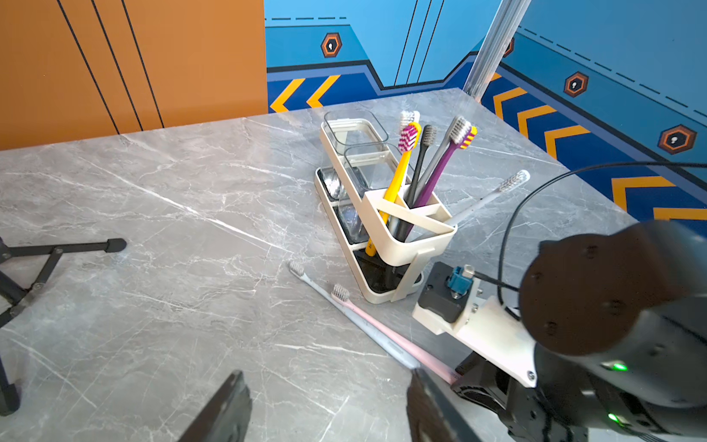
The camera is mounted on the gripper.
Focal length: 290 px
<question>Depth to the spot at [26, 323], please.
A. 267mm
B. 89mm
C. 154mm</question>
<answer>A</answer>
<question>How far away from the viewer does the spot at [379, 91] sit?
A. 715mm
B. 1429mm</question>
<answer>A</answer>
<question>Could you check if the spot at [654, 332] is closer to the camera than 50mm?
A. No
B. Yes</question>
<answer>A</answer>
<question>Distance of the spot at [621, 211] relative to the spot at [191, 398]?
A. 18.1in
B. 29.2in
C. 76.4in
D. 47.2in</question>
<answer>B</answer>
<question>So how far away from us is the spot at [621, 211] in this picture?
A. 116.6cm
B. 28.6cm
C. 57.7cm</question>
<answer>C</answer>
